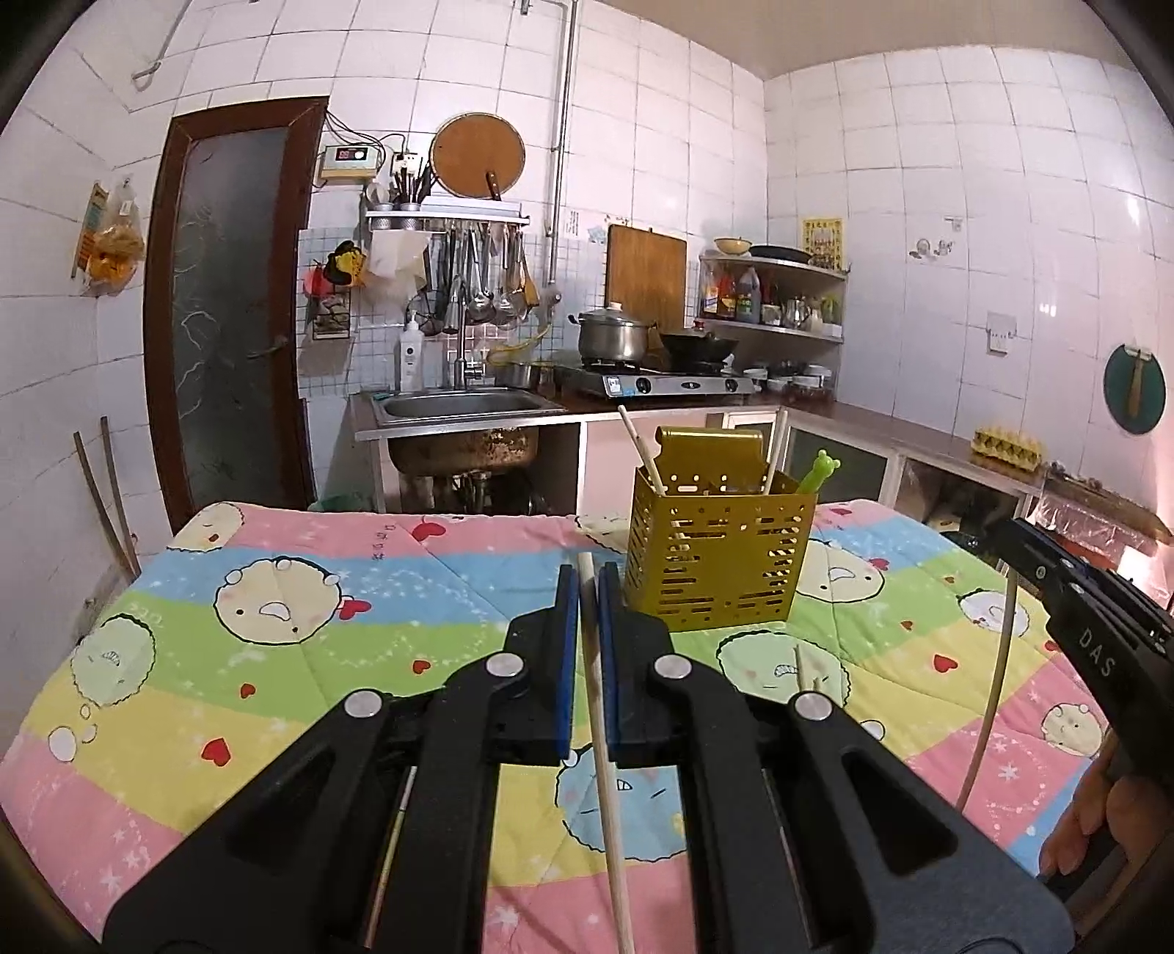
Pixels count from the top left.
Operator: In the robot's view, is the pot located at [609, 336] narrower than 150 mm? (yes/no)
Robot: No.
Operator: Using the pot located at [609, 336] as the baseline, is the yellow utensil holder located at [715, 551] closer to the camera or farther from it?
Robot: Closer.
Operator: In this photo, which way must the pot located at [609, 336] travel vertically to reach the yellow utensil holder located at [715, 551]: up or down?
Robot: Down.
